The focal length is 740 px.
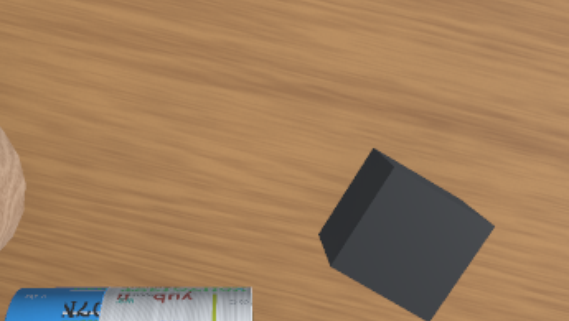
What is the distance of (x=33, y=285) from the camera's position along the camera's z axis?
202 mm

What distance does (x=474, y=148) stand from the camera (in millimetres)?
203

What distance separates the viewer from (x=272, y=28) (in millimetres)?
194

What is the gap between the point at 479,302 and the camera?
0.691ft

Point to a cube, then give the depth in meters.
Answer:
(403, 236), 0.176 meters
